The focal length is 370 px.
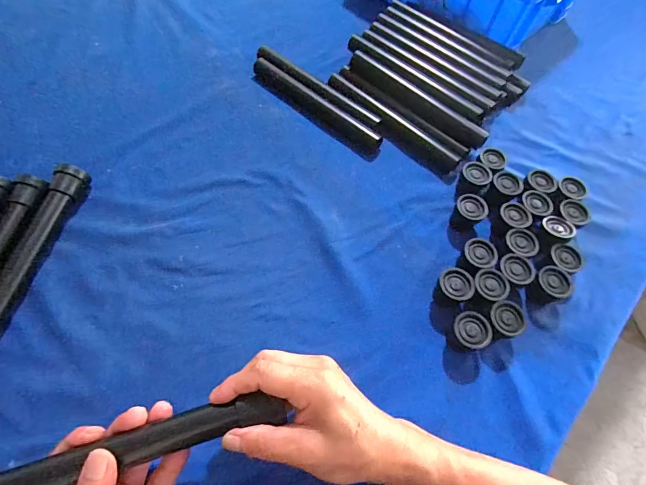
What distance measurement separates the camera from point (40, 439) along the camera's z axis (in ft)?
1.045

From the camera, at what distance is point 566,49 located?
0.630m

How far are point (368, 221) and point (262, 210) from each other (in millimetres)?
127

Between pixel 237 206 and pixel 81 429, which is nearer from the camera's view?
pixel 81 429

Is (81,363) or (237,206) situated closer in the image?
(81,363)

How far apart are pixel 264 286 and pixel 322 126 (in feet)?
0.782

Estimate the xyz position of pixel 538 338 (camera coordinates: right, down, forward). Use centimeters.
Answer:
(22.2, 9.9, 38.3)

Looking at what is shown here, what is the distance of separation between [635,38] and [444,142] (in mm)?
449

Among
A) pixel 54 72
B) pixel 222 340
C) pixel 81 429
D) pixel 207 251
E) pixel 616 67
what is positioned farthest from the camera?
pixel 616 67

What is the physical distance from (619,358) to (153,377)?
4.129 feet

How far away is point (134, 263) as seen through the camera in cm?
39.4

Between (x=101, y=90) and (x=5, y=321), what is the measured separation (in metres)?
0.325

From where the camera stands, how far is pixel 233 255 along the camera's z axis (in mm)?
411

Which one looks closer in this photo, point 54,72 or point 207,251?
point 207,251

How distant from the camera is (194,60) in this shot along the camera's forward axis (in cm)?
54.9

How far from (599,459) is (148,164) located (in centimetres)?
123.9

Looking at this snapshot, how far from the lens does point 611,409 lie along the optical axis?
1003mm

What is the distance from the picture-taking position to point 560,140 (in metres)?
0.523

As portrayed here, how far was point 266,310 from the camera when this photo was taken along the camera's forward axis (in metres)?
0.384

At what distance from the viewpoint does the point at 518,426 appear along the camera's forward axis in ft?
1.122

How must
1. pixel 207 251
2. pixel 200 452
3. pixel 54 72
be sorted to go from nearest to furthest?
pixel 200 452 → pixel 207 251 → pixel 54 72

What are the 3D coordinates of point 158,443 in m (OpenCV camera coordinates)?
(-0.121, 0.148, 0.273)

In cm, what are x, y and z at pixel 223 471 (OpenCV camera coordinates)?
(-8.6, 19.7, 31.9)
